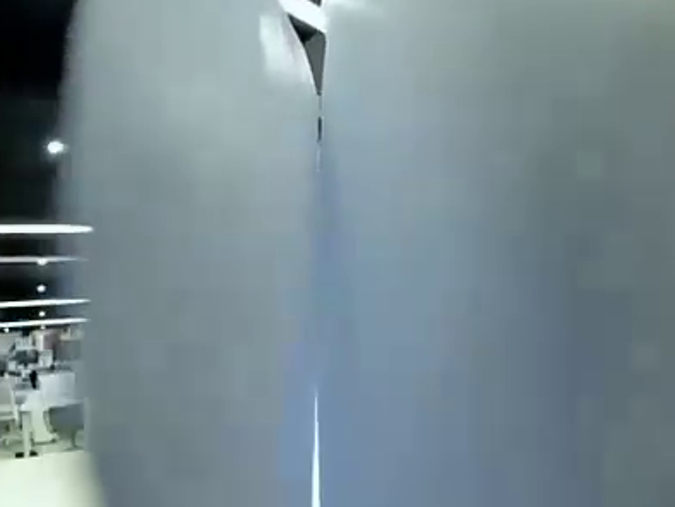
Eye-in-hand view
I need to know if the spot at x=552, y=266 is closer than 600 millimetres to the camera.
Yes
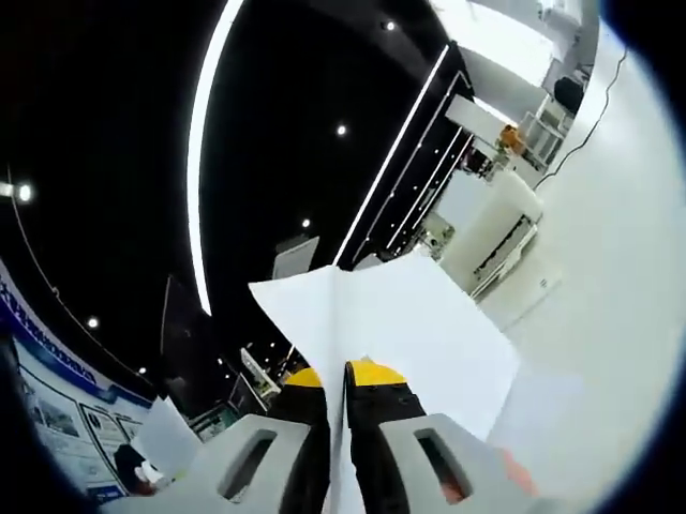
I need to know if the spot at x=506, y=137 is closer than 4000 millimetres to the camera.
Yes
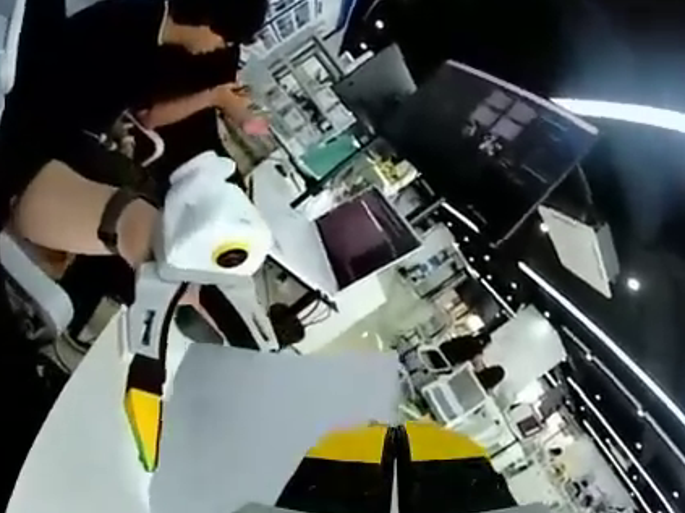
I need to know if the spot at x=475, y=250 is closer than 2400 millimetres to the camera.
No
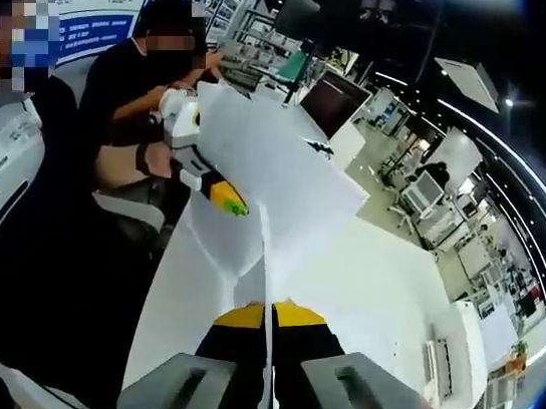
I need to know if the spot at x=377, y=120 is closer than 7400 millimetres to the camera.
Yes
